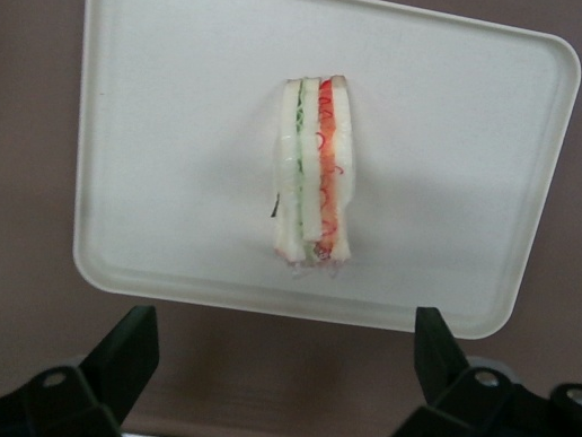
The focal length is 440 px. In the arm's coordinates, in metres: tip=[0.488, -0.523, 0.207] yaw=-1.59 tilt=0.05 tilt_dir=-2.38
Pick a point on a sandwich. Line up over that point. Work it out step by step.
Sandwich: at (317, 171)
Going straight down, the gripper lands at: (296, 200)
Gap right in the picture ≈ 0.016 m
Gap up in the picture ≈ 0.022 m
Picture right, in the arm's axes = (cos(yaw), sin(yaw)) = (cos(-1.59), sin(-1.59)) = (-0.019, -1.000)
Picture up, in the arm's axes = (-sin(yaw), cos(yaw)) = (1.000, -0.019)
Move = gap right × picture right + gap up × picture up = 0.016 × (-0.019, -1.000) + 0.022 × (1.000, -0.019) = (0.022, -0.016) m
Goal = tip + move = (0.488, -0.523) + (0.022, -0.016) = (0.510, -0.539) m
Distance to move = √(0.022² + (-0.016)²) = 0.027 m
Lined up before the move (within 0.02 m)? 0.027 ≥ 0.02, so no
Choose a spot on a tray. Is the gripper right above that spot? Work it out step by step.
Tray: at (161, 66)
Going straight down, the gripper lands at: (296, 200)
Gap right in the picture ≈ -0.102 m
Gap up in the picture ≈ 0.097 m
Picture right, in the arm's axes = (cos(yaw), sin(yaw)) = (cos(-1.59), sin(-1.59)) = (-0.019, -1.000)
Picture up, in the arm's axes = (-sin(yaw), cos(yaw)) = (1.000, -0.019)
Move = gap right × picture right + gap up × picture up = -0.102 × (-0.019, -1.000) + 0.097 × (1.000, -0.019) = (0.099, 0.100) m
Goal = tip + move = (0.488, -0.523) + (0.099, 0.100) = (0.587, -0.423) m
Distance to move = √(0.099² + 0.100²) = 0.141 m
Lined up (within 0.02 m)? 0.141 ≥ 0.02, so no
